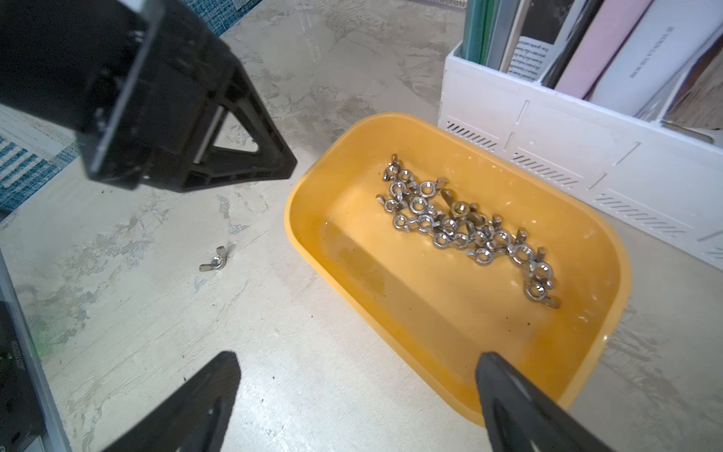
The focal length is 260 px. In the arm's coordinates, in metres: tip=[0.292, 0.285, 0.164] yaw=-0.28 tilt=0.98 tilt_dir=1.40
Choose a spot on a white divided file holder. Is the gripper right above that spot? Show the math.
White divided file holder: pixel (631, 167)
Spot straight below the gripper: (385, 372)
Gap right in the picture ≈ 0.205 m
Gap up in the picture ≈ 0.134 m
Picture right, in the arm's axes = (cos(yaw), sin(yaw)) = (cos(-0.28), sin(-0.28)) = (0.961, -0.276)
Picture up, in the arm's axes = (-sin(yaw), cos(yaw)) = (0.276, 0.961)
Move = gap right · picture right + gap up · picture up = 0.205 · (0.961, -0.276) + 0.134 · (0.276, 0.961) = (0.234, 0.072) m
Goal = tip + move = (0.292, 0.285) + (0.234, 0.072) = (0.526, 0.357) m
Distance to move = √(0.234² + 0.072²) = 0.245 m
Lined up (within 0.02 m)? 0.245 ≥ 0.02, so no
